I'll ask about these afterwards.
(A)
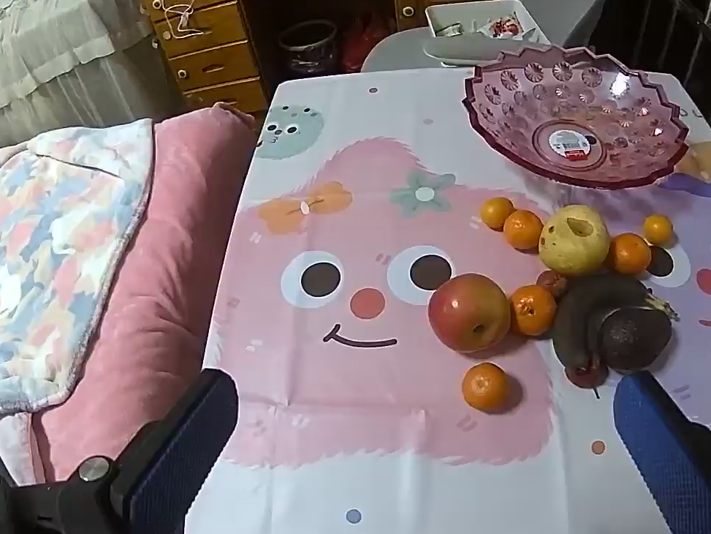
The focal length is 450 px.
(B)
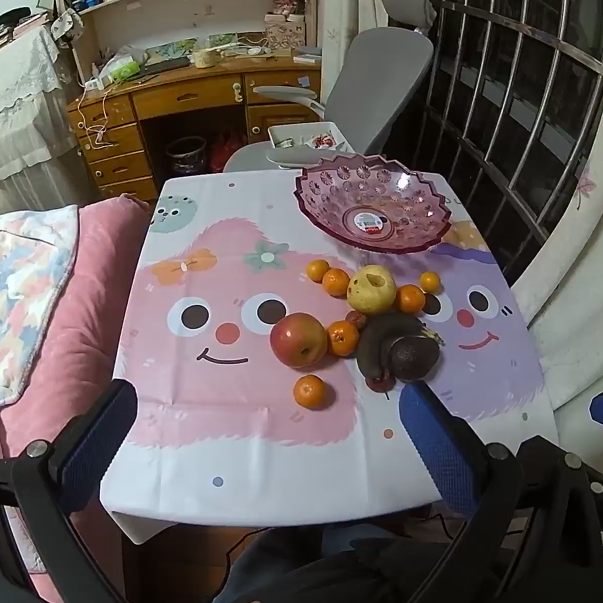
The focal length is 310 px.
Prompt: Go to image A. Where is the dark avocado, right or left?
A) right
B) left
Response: A

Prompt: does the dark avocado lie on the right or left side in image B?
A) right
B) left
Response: A

